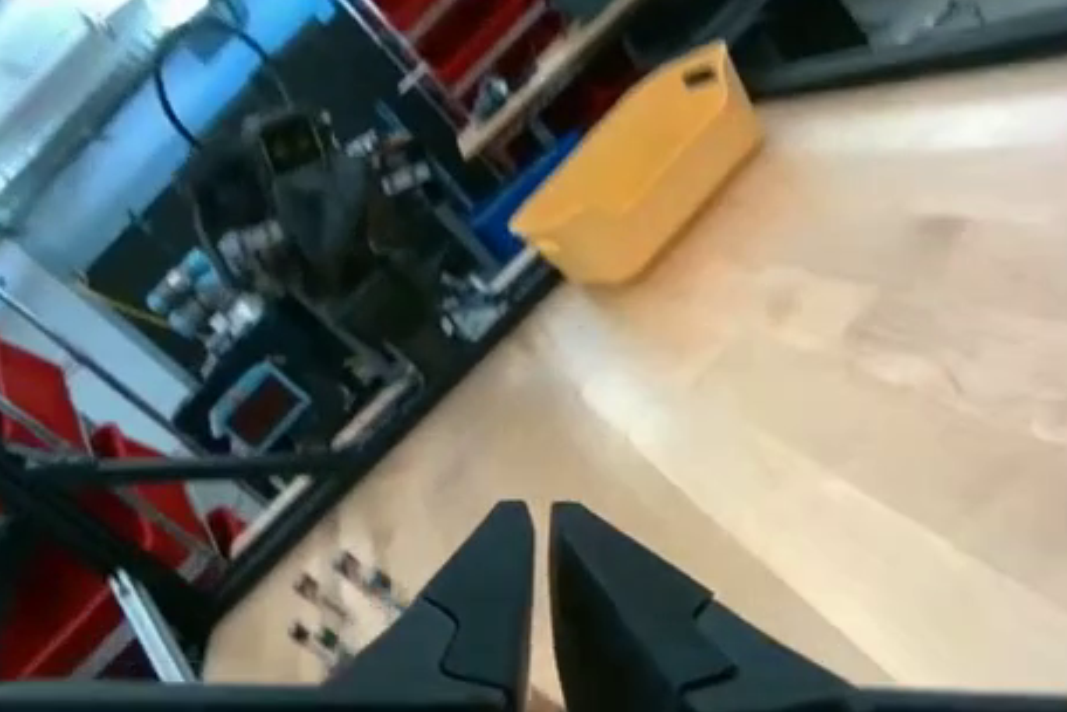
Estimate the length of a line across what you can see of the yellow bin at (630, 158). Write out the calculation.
Actual size ≈ 19.5 cm
Edge pixels: (557, 265), (736, 73)
Apparent size = √((736 − 557)² + (265 − 73)²) = 262 px
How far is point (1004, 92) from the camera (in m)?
0.41
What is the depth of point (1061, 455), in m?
0.24
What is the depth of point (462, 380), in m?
0.73
